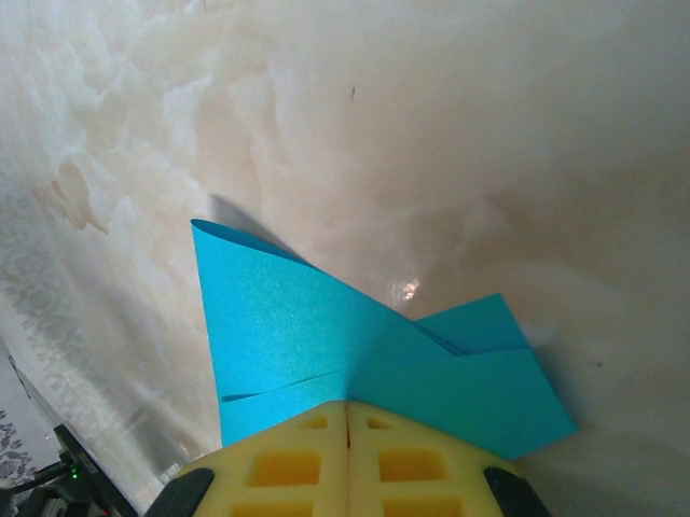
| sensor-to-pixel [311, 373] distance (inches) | 4 |
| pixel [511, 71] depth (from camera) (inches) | 2 |
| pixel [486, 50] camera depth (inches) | 2 |
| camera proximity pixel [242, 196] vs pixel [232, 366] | pixel [242, 196] |
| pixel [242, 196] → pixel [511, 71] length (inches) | 2 |
